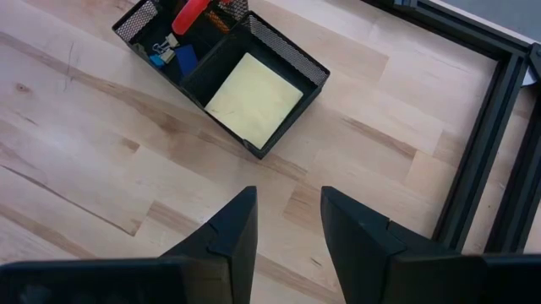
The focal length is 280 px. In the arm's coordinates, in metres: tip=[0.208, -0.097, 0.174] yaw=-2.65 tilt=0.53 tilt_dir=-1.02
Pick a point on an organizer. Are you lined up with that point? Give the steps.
Organizer: pixel (221, 43)
Where the gripper would land: (286, 197)
Error right in the picture ≈ -0.064 m
Error up in the picture ≈ 0.151 m
Picture right, in the arm's axes = (cos(yaw), sin(yaw)) = (cos(-2.65), sin(-2.65)) = (-0.882, -0.472)
Picture up, in the arm's axes = (-sin(yaw), cos(yaw)) = (0.472, -0.882)
Move = error right * picture right + error up * picture up = -0.064 * (-0.882, -0.472) + 0.151 * (0.472, -0.882) = (0.128, -0.103) m
Target = tip + move = (0.208, -0.097) + (0.128, -0.103) = (0.336, -0.200) m
Distance to move = sqrt(0.128^2 + (-0.103)^2) = 0.164 m
Lined up (within 0.02 m)? 0.164 >= 0.02, so no
